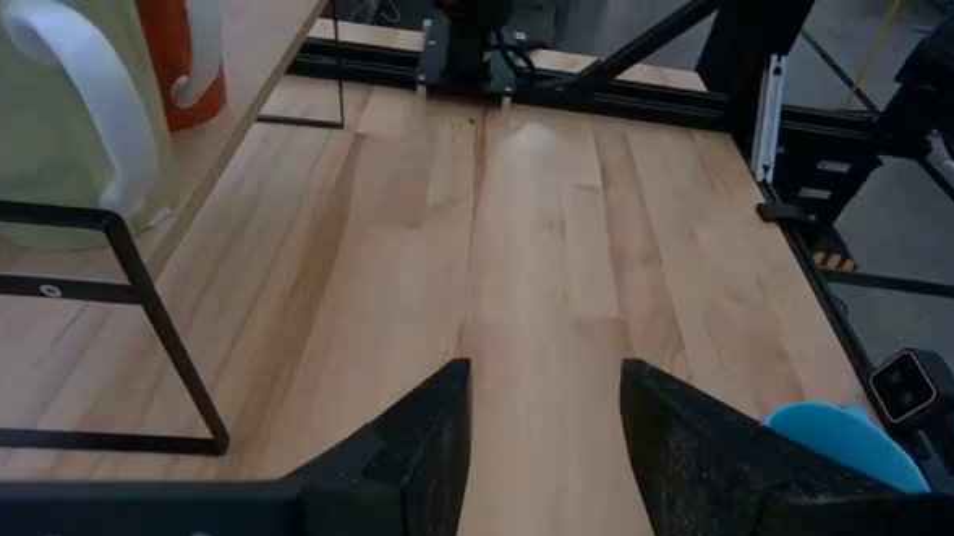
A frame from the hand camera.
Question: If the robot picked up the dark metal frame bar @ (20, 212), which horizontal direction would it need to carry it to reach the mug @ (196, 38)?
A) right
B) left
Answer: A

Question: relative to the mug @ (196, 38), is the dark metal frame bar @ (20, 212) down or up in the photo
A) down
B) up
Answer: A

